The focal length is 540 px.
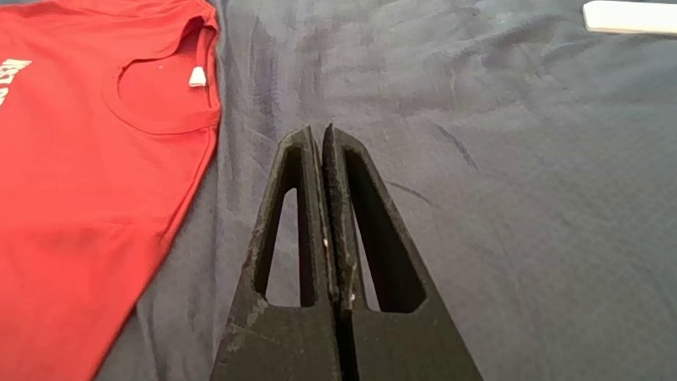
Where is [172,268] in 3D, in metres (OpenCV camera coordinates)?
(-0.107, 0.050, 0.337)

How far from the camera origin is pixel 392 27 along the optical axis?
1.886 feet

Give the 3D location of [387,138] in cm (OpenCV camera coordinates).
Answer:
(3.6, -4.0, 42.4)

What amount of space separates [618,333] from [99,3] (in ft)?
2.063

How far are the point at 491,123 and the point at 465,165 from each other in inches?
2.16

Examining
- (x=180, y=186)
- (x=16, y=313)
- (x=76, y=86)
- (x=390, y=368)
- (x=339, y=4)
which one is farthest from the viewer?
(x=339, y=4)

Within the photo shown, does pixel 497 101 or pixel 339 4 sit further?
pixel 339 4

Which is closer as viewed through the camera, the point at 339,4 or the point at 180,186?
the point at 180,186

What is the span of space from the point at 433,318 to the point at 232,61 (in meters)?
0.476

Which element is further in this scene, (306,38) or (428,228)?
(306,38)

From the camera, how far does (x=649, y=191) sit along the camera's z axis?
38.4 centimetres

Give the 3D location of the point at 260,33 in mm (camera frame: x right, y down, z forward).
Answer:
(-85, -169, 569)

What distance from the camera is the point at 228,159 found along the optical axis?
1.316ft

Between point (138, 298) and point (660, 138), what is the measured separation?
1.251 ft

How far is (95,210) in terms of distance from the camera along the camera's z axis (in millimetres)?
356

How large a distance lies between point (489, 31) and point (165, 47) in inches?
12.96

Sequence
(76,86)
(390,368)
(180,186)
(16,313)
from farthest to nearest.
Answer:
(76,86) → (180,186) → (16,313) → (390,368)

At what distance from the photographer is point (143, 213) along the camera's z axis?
356mm

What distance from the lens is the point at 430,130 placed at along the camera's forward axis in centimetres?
43.1

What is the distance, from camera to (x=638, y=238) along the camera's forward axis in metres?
0.358

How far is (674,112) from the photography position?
0.439m

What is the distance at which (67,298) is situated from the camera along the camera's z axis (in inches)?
12.03

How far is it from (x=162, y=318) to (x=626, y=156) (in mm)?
337
